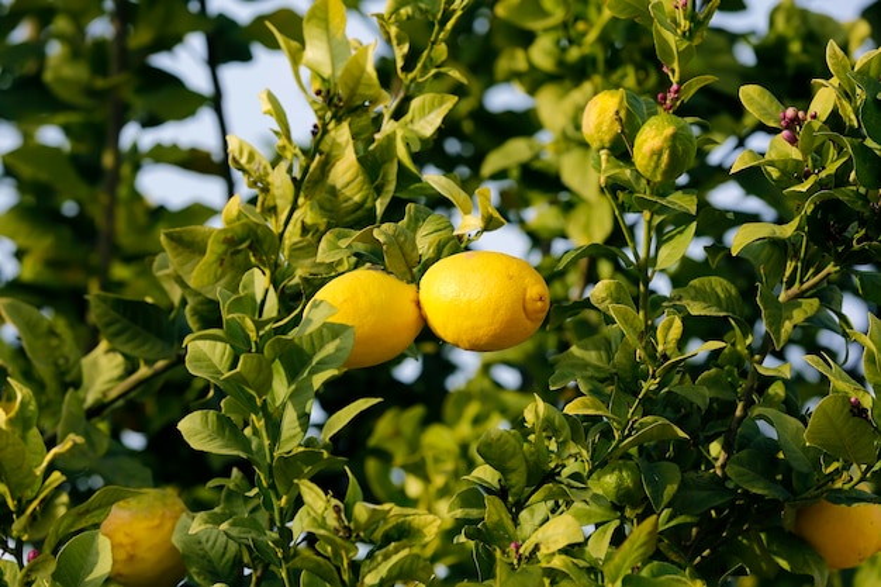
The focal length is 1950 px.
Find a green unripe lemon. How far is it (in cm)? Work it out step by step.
Pixel: (664, 148)
Endpoints: (650, 179), (677, 117)
Size in the image = √((677 - 650)² + (179 - 117)²) = 68 px
Physical size ≈ 4.5 cm
Distance = focal length × physical size / size in the image = 1950 × 4.5 / 68 = 129.0 cm
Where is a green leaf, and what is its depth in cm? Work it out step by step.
Pixel: (86, 514)
Endpoints: (44, 542), (132, 489)
Size in the image = √((132 - 44)² + (542 - 489)²) = 103 px
Physical size ≈ 7.1 cm
Distance = focal length × physical size / size in the image = 1950 × 7.1 / 103 = 134.4 cm
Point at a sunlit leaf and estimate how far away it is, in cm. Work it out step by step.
Pixel: (842, 431)
Endpoints: (814, 408), (877, 459)
Size in the image = √((877 - 814)² + (459 - 408)²) = 81 px
Physical size ≈ 5.2 cm
Distance = focal length × physical size / size in the image = 1950 × 5.2 / 81 = 125.2 cm
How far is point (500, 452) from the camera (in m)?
1.246
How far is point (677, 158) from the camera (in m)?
1.293
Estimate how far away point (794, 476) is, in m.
1.340
